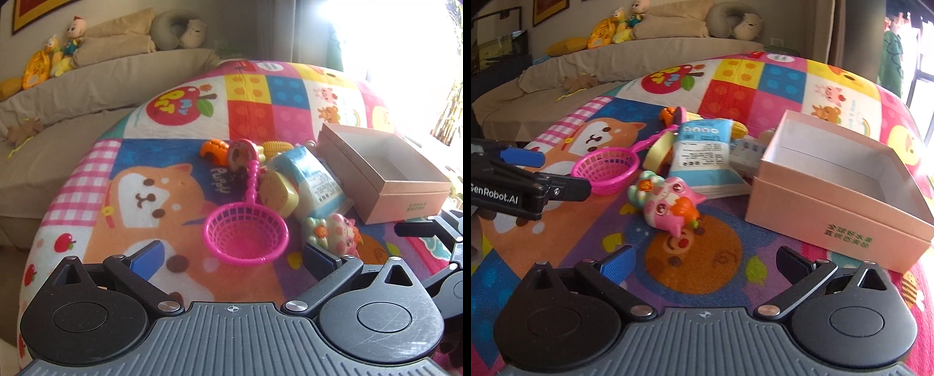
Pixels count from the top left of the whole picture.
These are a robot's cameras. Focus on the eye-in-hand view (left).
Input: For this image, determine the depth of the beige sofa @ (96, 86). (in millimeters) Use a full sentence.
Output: The beige sofa @ (96, 86) sits 870 millimeters from the camera.
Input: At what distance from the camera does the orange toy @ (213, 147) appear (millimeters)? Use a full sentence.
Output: From where the picture was taken, the orange toy @ (213, 147) is about 341 millimeters away.
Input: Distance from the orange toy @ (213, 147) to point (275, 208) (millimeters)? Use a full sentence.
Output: As the crow flies, point (275, 208) to the orange toy @ (213, 147) is 159 millimeters.
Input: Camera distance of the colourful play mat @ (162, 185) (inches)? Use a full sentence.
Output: In this image, the depth of the colourful play mat @ (162, 185) is roughly 11.8 inches.
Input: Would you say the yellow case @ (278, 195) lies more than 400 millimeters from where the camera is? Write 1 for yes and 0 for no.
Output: 0
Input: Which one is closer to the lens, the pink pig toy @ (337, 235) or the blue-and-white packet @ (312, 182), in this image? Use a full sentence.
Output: In the depth comparison of the pink pig toy @ (337, 235) and the blue-and-white packet @ (312, 182), the closer one is the pink pig toy.
